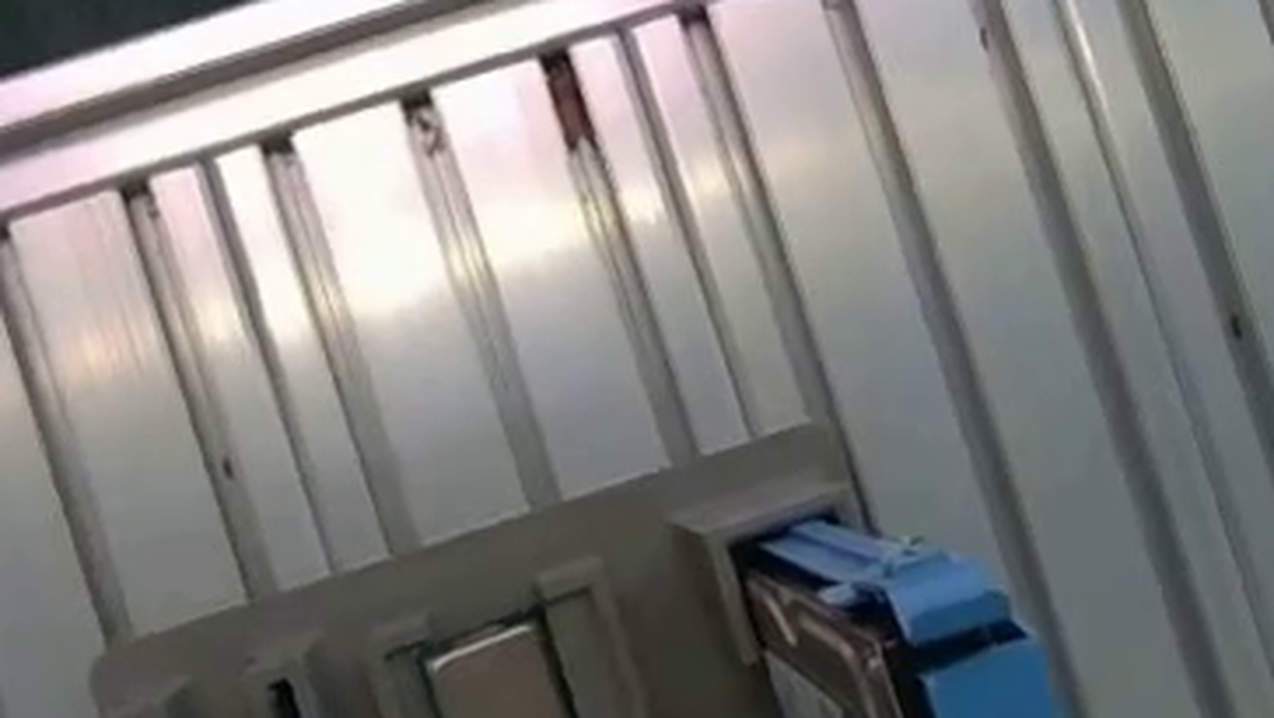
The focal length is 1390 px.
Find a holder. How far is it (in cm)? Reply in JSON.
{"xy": [635, 537], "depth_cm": 36.9}
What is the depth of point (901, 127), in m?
0.39
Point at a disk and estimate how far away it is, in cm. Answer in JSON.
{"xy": [967, 709], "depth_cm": 21.9}
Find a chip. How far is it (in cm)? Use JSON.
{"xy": [484, 695], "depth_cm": 35.7}
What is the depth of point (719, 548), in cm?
33.4
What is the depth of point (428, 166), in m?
0.39
